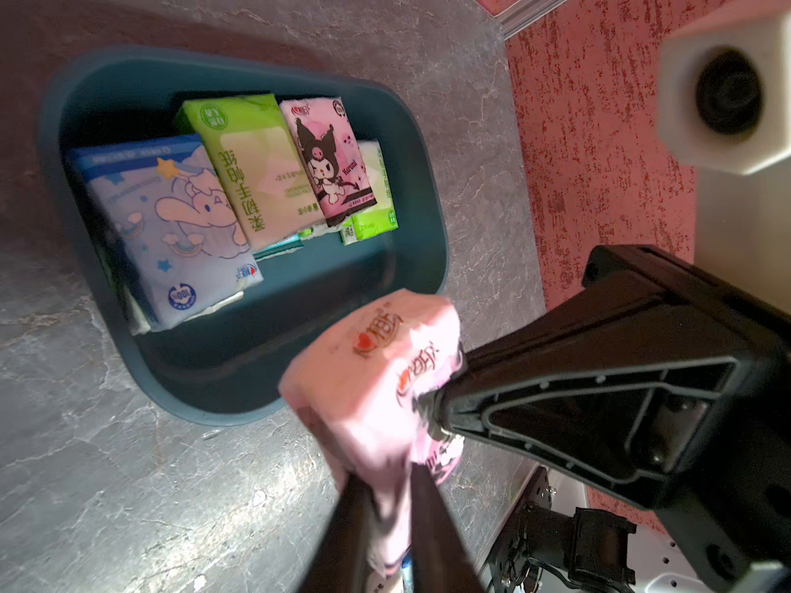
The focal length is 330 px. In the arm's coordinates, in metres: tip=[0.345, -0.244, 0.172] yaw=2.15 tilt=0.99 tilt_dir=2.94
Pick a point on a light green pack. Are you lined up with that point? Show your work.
Light green pack: pixel (252, 163)
Spot straight below the gripper: (390, 483)
Gap right in the image ~ -0.004 m
Gap up in the image ~ 0.128 m
Image right, in the arm's axes = (cos(yaw), sin(yaw)) = (cos(2.15), sin(2.15)) = (-0.547, 0.837)
Image up, in the arm's axes = (-sin(yaw), cos(yaw)) = (-0.837, -0.547)
Move = gap right * image right + gap up * image up = -0.004 * (-0.547, 0.837) + 0.128 * (-0.837, -0.547) = (-0.105, -0.073) m
Goal = tip + move = (0.345, -0.244) + (-0.105, -0.073) = (0.240, -0.317) m
Length of the move = sqrt((-0.105)**2 + (-0.073)**2) = 0.128 m
Lined up (within 0.02 m)? 0.128 >= 0.02, so no
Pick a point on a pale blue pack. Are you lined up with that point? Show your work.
Pale blue pack: pixel (167, 226)
Spot straight below the gripper: (390, 483)
Gap right in the image ~ -0.040 m
Gap up in the image ~ 0.086 m
Image right, in the arm's axes = (cos(yaw), sin(yaw)) = (cos(2.15), sin(2.15)) = (-0.547, 0.837)
Image up, in the arm's axes = (-sin(yaw), cos(yaw)) = (-0.837, -0.547)
Move = gap right * image right + gap up * image up = -0.040 * (-0.547, 0.837) + 0.086 * (-0.837, -0.547) = (-0.050, -0.081) m
Goal = tip + move = (0.345, -0.244) + (-0.050, -0.081) = (0.295, -0.325) m
Length of the move = sqrt((-0.050)**2 + (-0.081)**2) = 0.095 m
Lined up (within 0.02 m)? 0.095 >= 0.02, so no
